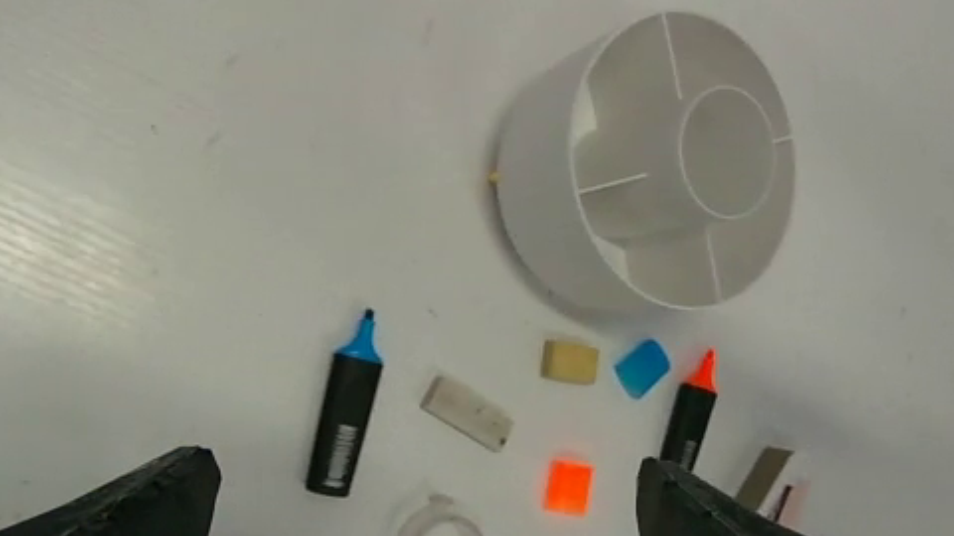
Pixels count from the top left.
Q1. Does the tub @ x=652, y=159 surpass 3 inches in width?
(A) Yes
(B) No
A1. A

